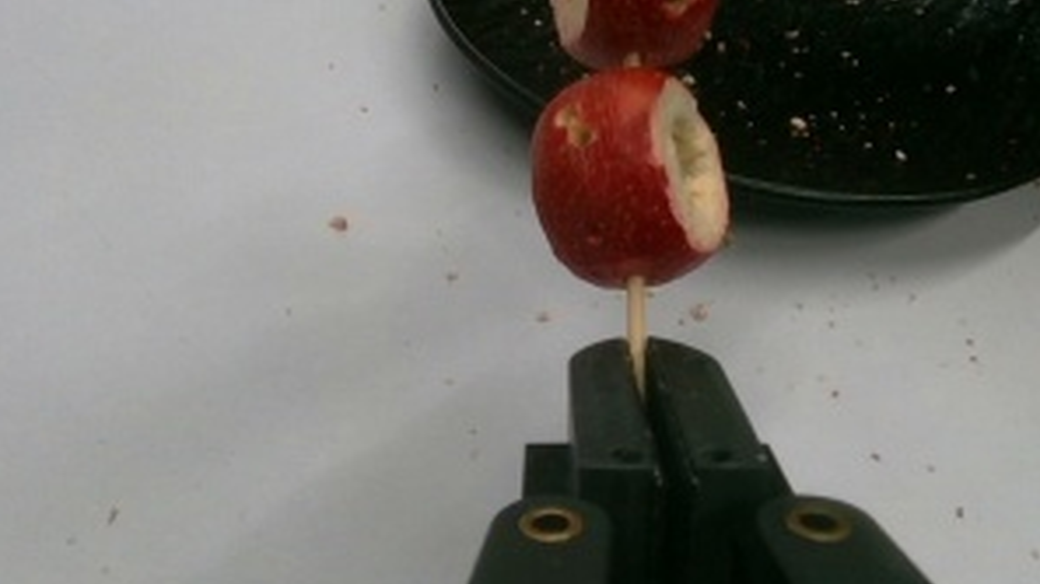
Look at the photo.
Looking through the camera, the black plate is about 24 centimetres away.
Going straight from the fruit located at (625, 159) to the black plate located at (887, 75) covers 19 centimetres.
